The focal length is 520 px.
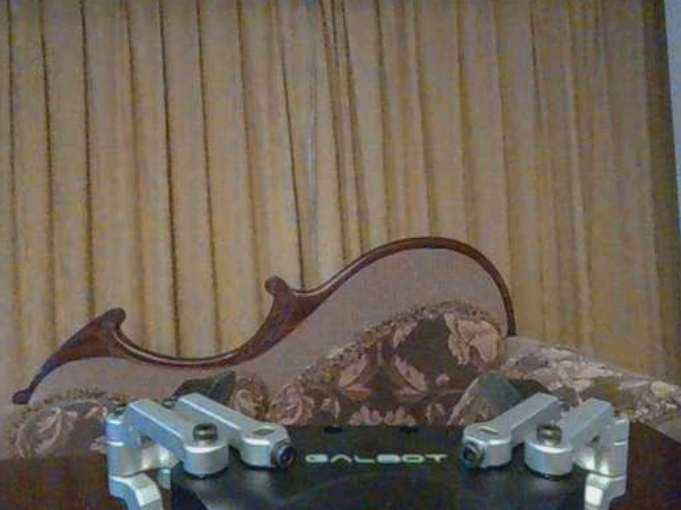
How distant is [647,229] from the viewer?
230.0 cm

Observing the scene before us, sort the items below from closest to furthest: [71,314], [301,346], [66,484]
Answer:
[66,484]
[301,346]
[71,314]

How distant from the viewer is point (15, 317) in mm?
2218

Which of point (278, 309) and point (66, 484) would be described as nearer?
point (66, 484)

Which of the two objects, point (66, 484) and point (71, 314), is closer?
point (66, 484)

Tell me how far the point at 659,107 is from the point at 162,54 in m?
2.211

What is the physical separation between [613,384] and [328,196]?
1439 mm

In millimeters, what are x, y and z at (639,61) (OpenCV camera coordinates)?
(1342, -871, 2320)

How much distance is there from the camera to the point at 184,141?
7.338 ft

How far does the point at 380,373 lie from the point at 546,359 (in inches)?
17.50

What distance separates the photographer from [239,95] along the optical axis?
7.375ft

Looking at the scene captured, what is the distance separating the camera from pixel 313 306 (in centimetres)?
175.0

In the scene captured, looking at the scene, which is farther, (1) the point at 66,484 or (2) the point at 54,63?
(2) the point at 54,63

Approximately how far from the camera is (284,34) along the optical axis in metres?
2.265

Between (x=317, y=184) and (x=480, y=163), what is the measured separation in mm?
735

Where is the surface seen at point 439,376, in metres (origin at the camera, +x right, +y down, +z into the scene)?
(0.277, 0.341, 1.436)

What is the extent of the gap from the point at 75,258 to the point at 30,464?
1.866 metres

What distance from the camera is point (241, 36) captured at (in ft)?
7.411

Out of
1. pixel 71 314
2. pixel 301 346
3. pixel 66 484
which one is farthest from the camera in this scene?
pixel 71 314

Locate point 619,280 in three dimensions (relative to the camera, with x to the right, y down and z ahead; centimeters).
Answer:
(124.8, 11.5, 230.1)

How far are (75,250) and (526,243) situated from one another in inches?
78.21

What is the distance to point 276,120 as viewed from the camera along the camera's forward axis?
2.244m

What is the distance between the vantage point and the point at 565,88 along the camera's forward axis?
2.324 meters
